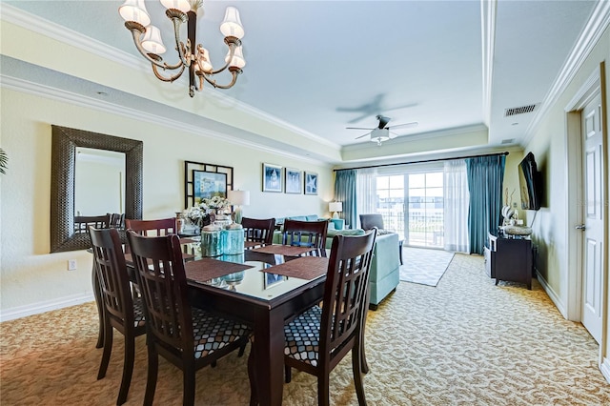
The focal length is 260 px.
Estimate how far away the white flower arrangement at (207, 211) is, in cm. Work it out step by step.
Edge pixels: (191, 223), (223, 197)
True size: about 32.5 cm
Size in the image = sqrt((223 - 191)^2 + (223 - 197)^2) = 41 px
Distance from the camera = focal length * true size / size in the image = 260 * 32.5 / 41 = 206.1 cm
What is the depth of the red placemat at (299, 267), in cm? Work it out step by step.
Edge pixels: (263, 269), (325, 275)
True size: about 36.9 cm
Size in the image = sqrt((325 - 263)^2 + (275 - 269)^2) = 62 px
Distance from the camera = focal length * true size / size in the image = 260 * 36.9 / 62 = 154.7 cm
